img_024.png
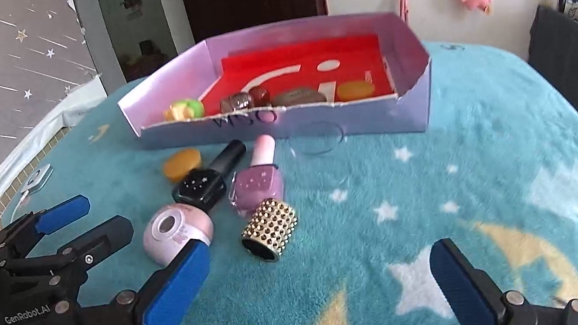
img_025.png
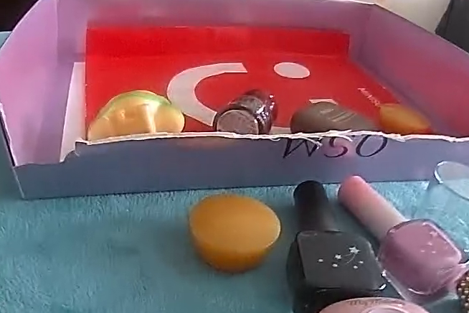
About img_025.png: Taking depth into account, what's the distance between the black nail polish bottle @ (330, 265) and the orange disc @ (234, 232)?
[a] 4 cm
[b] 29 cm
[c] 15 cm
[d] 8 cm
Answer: a
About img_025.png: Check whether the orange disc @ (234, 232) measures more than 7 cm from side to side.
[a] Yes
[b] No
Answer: b
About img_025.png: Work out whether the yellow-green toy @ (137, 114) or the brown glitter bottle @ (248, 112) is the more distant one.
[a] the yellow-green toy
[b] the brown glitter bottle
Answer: b
